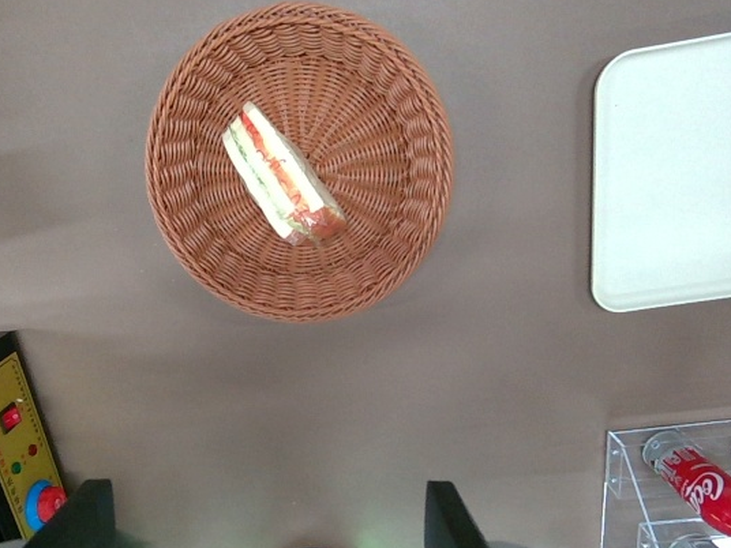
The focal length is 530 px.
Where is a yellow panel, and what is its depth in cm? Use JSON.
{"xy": [3, 421], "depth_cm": 59.1}
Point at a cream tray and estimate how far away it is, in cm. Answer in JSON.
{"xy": [671, 176], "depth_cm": 54.1}
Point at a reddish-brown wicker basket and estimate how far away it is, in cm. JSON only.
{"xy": [390, 108], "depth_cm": 51.5}
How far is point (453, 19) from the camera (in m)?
0.500
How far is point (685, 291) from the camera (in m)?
0.581
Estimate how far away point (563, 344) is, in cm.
61.0
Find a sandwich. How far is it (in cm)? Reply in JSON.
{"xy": [282, 176], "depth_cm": 45.6}
